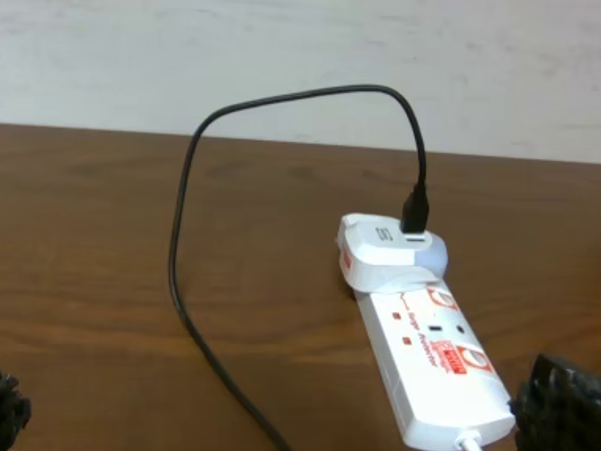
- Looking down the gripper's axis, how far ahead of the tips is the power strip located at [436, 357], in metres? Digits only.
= 0.166
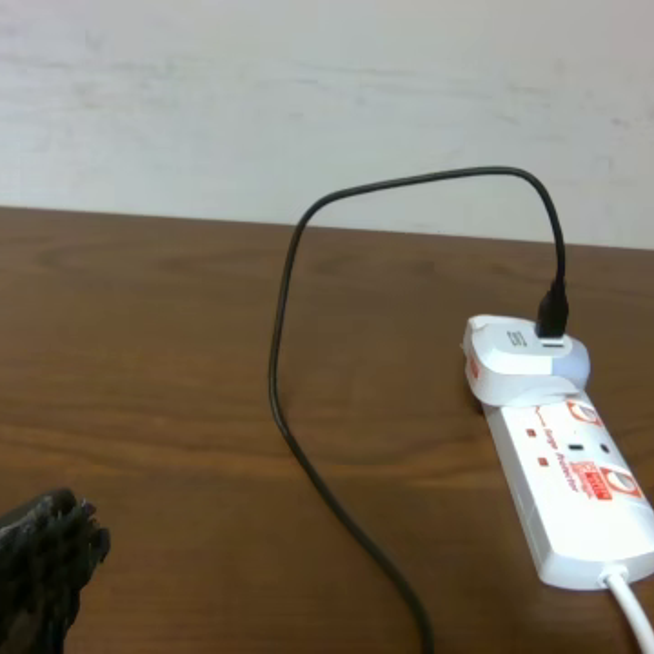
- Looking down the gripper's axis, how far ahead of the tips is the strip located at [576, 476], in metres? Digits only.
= 0.168
